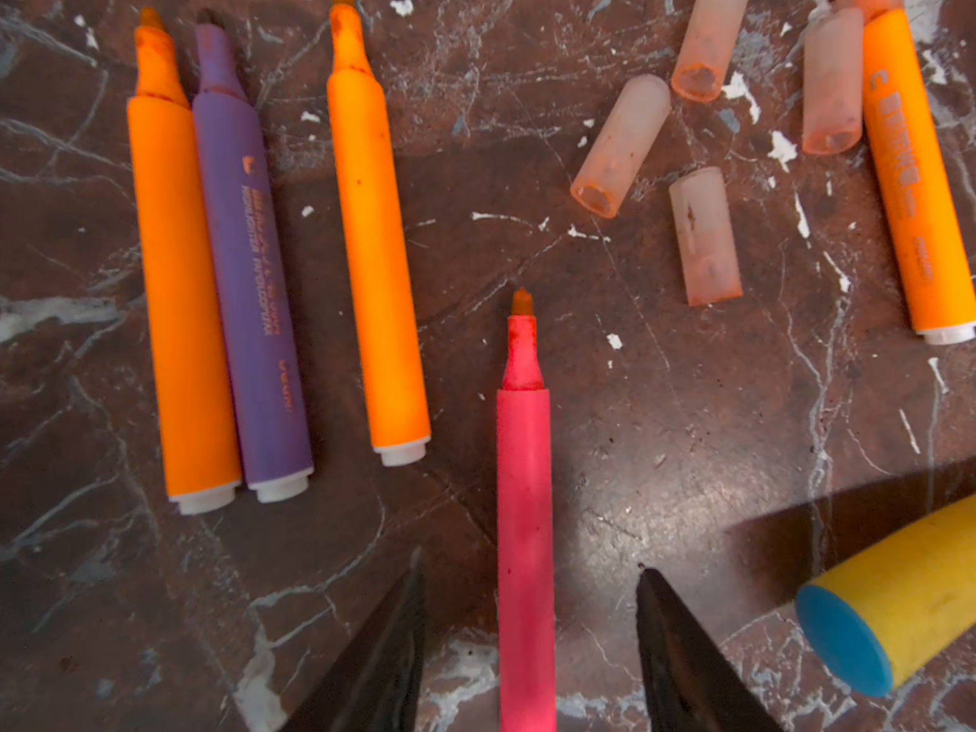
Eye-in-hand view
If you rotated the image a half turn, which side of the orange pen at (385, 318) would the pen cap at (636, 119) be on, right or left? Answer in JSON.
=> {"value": "left"}
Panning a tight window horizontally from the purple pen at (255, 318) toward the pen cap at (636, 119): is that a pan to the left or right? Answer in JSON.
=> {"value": "right"}
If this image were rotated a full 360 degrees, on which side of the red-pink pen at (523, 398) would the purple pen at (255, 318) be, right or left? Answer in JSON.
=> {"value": "left"}
